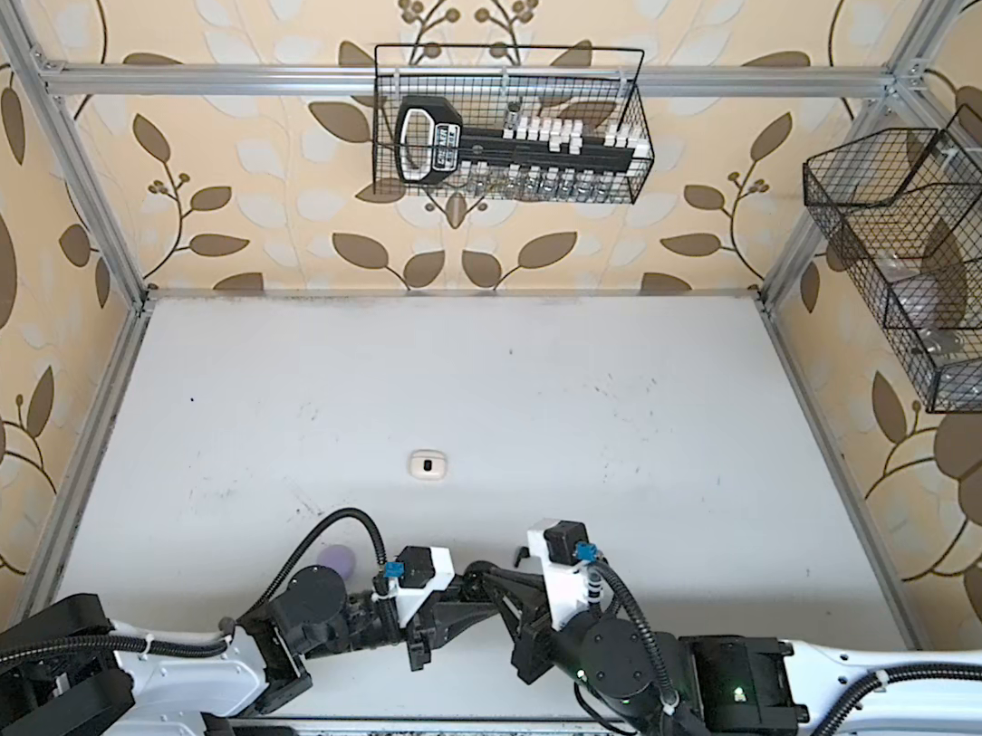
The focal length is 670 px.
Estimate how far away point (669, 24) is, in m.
0.885
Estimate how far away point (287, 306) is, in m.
1.217
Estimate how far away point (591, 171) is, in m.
0.875
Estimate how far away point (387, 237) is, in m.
1.167
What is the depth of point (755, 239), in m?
1.156
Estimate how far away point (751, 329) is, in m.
1.184
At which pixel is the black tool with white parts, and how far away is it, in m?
(432, 147), 0.857 m
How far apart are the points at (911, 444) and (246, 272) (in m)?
1.080
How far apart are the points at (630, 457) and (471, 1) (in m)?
0.680
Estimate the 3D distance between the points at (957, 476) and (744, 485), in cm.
24.7
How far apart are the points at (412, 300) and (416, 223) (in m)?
0.148
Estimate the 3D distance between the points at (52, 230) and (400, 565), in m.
0.794
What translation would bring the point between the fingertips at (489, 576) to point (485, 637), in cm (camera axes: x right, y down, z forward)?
-0.3, 6.8, 1.1
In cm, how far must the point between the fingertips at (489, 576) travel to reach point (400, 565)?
11.8
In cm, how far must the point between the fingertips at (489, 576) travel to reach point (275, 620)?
22.1
